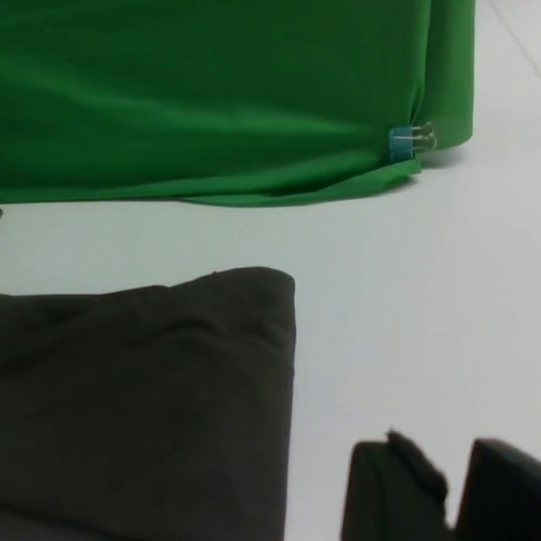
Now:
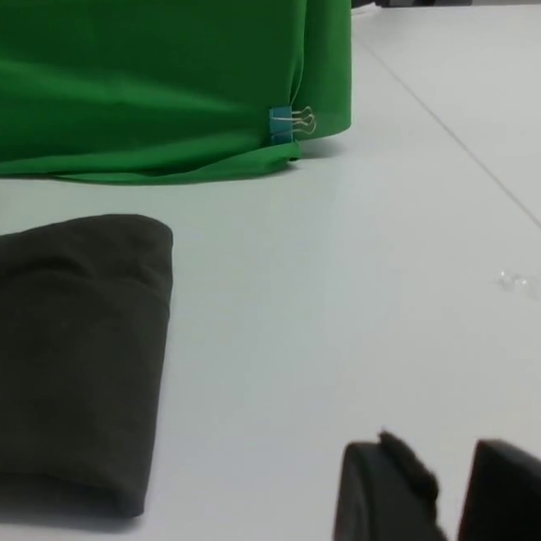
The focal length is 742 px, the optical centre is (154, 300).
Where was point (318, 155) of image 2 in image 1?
[439, 164]
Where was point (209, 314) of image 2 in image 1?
[331, 367]
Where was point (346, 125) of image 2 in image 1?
[467, 136]
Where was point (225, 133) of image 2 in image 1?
[344, 151]
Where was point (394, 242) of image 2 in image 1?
[512, 281]
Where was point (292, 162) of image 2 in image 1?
[412, 175]
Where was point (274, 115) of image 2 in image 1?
[394, 134]
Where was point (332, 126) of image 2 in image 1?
[453, 138]
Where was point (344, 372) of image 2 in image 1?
[457, 437]
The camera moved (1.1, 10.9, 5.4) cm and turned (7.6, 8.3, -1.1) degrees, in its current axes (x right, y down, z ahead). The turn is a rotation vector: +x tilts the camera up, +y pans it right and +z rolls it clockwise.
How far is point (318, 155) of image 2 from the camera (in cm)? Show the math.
In image 1: (439, 164)
Lens distortion: small
Corrected for the turn = (439, 164) rotated by (-7.6, -8.3, 1.1) degrees = (320, 272)
Parallax in y = 272 - 155 = 117 px
Pixels from centre = 272 - 300 = -28 px
Depth = (focal length * move down - pixels from centre * move ahead) / parallax = (742 * 10.9 - (-28) * 5.4) / 117 = (8087.8 - (-151.2)) / 117 = 8239 / 117 = 70.4 cm
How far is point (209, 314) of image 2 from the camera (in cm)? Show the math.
In image 1: (331, 367)
Lens distortion: small
Corrected for the turn = (331, 367) rotated by (-7.6, -8.3, 1.1) degrees = (221, 468)
Parallax in y = 468 - 314 = 154 px
Pixels from centre = 468 - 300 = 168 px
Depth = (focal length * move down - pixels from centre * move ahead) / parallax = (742 * 10.9 - 168 * 5.4) / 154 = (8087.8 - 907.2) / 154 = 7180.6 / 154 = 46.6 cm
